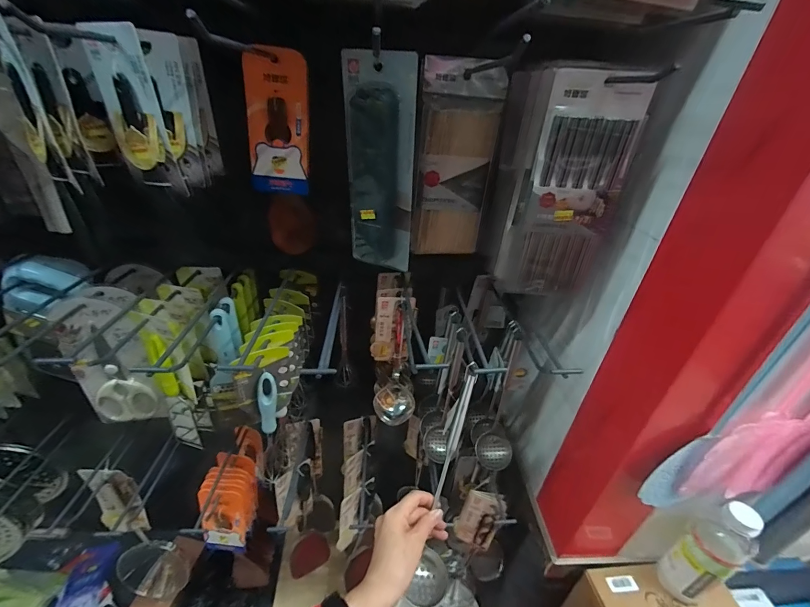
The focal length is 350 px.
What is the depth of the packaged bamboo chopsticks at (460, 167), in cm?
50.0
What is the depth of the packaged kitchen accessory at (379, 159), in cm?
48.2
